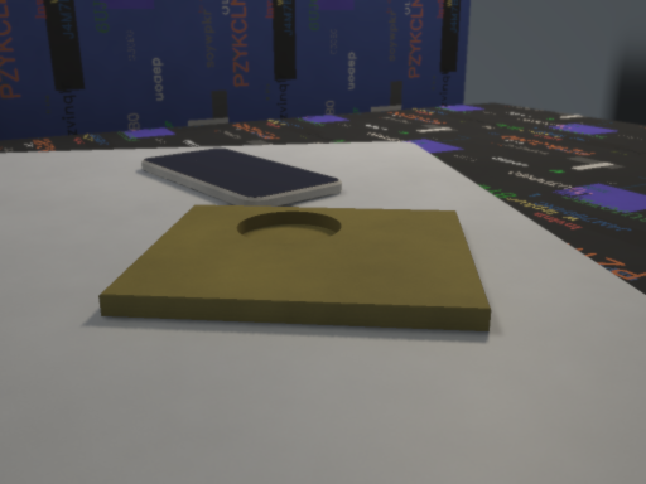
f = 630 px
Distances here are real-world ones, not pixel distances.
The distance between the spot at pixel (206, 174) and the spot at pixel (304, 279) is 20.0 centimeters.
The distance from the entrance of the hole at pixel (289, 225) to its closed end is 0.7 centimeters.
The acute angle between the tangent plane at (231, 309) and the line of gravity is 0°.
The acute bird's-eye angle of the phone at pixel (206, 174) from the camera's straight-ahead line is 40°.
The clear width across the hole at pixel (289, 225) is 5.2 centimeters.
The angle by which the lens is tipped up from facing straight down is 71°.
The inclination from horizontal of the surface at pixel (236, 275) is 0°.
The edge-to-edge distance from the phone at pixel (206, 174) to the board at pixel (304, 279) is 1.9 centimeters.
